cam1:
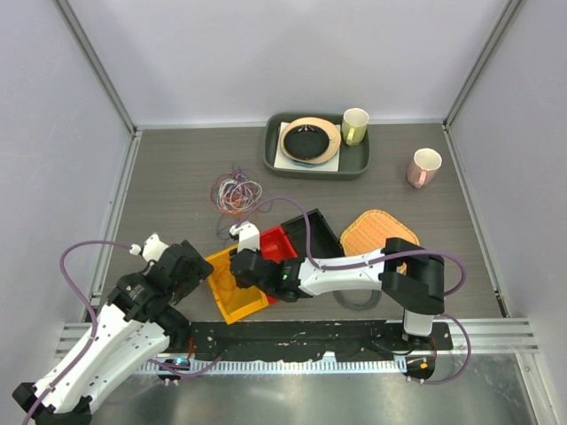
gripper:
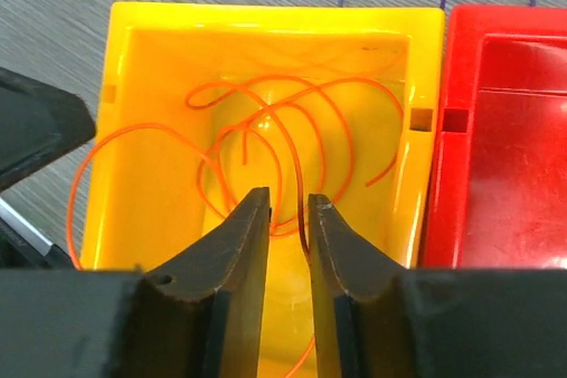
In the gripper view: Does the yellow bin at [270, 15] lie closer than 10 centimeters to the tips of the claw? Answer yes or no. Yes
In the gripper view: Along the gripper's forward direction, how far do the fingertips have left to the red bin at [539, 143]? 4 centimeters
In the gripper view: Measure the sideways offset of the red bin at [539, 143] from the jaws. Right by 11 centimeters
